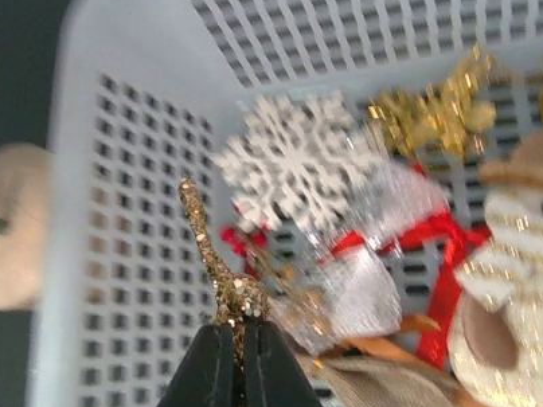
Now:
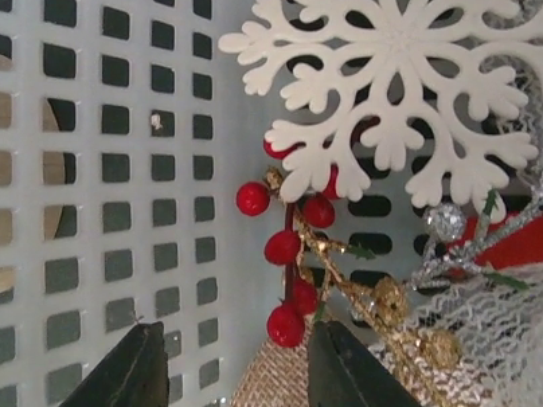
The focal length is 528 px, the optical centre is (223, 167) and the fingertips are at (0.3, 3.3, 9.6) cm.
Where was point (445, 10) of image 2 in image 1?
[312, 147]
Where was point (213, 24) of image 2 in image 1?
[210, 152]
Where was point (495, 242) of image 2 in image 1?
[333, 245]
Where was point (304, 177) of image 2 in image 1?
[253, 222]
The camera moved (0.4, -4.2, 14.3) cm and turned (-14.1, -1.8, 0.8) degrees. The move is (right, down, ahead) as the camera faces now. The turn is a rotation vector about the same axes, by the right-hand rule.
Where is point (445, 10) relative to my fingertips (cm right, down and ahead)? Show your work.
Same point in image 1: (312, 147)
Lens distortion: small
With the camera's turn undone = (312, 147) rotated by (14.1, 1.8, -0.8) degrees = (332, 11)
Shift in x = 332 − 445 = -113 px
Pixels from centre = 332 − 223 = 109 px
Depth = (focal length × move right − pixels from centre × move ahead) ÷ shift = (528 × 0.4 − 109 × 14.3) ÷ (-113) = (211.2 − 1558.7) ÷ (-113) = -1347.5 ÷ (-113) = 11.9 cm
Right of the camera = (x − centre x) × depth ÷ focal length = (445 − 223) × 11.9 ÷ 528 = 5.0 cm
Down from the camera = (y − centre y) × depth ÷ focal length = (10 − 167) × 11.9 ÷ 528 = -3.5 cm
Offset = (right, down, depth) − fingertips = (5.0, -3.5, 11.9) − (0.3, 3.3, 9.6) = (4.7, -6.8, 2.3) cm
If I closed now, would that point be between the fingertips? no
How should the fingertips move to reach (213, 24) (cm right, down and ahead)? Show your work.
Same point in image 1: (210, 152)
Lens distortion: small, but there's too little parallax to triangulate reliably
Estimated depth ≈ 13.7 cm
Right of the camera = (x − centre x) × depth ÷ focal length = (213 − 223) × 13.7 ÷ 528 = -0.3 cm
Down from the camera = (y − centre y) × depth ÷ focal length = (24 − 167) × 13.7 ÷ 528 = -3.7 cm
Offset = (right, down, depth) − fingertips = (-0.3, -3.7, 13.7) − (0.3, 3.3, 9.6) = (-0.6, -7.0, 4.1) cm
If I closed now, would that point be between the fingertips? no
